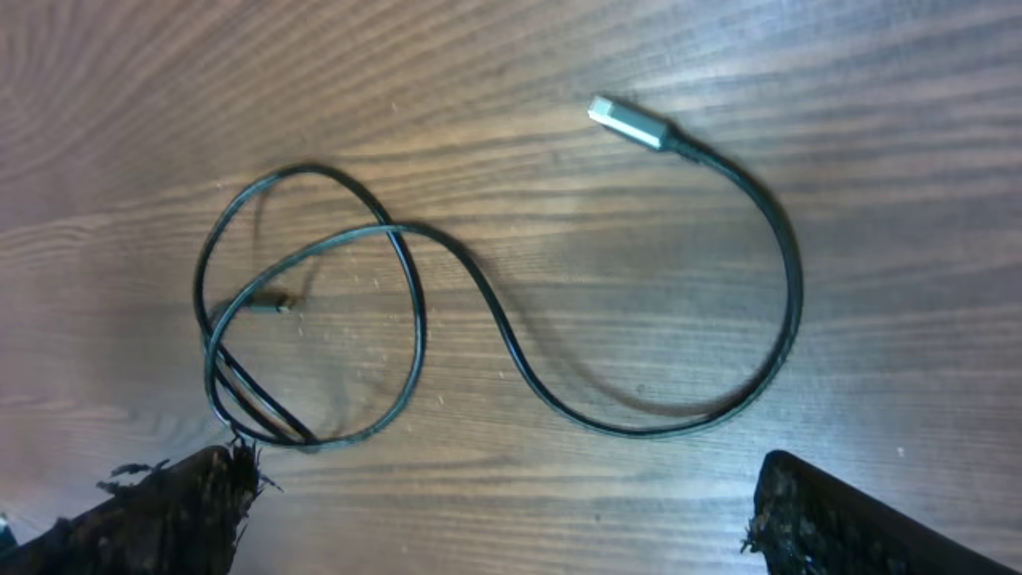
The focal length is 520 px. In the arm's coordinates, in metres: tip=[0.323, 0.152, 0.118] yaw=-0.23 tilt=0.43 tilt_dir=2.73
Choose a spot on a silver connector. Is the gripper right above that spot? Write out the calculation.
Silver connector: at (633, 122)
Spot straight below the gripper: (643, 272)
Error right in the image ≈ -0.007 m
Error up in the image ≈ 0.057 m
Image right, in the arm's axes = (cos(yaw), sin(yaw)) = (cos(-0.23), sin(-0.23)) = (0.974, -0.228)
Image up, in the arm's axes = (-sin(yaw), cos(yaw)) = (0.228, 0.974)
Move = error right × image right + error up × image up = -0.007 × (0.974, -0.228) + 0.057 × (0.228, 0.974) = (0.006, 0.057) m
Goal = tip + move = (0.323, 0.152) + (0.006, 0.057) = (0.329, 0.209) m
Length of the move = √(0.006² + 0.057²) = 0.057 m
Lined up (within 0.02 m)? 0.057 ≥ 0.02, so no
